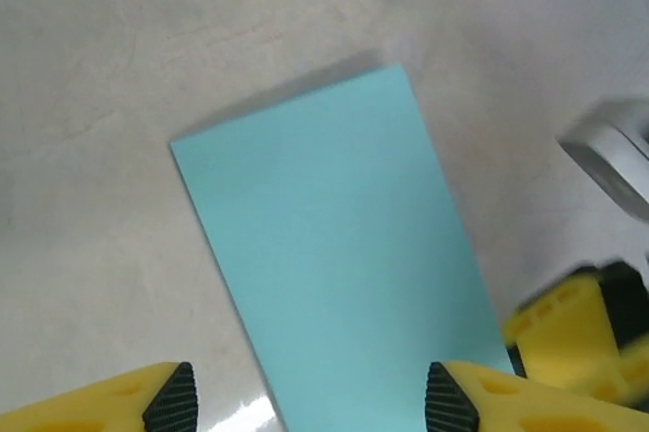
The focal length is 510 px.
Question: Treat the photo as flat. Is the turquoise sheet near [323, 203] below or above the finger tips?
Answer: above

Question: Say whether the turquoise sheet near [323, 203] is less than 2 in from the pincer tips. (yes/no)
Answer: no

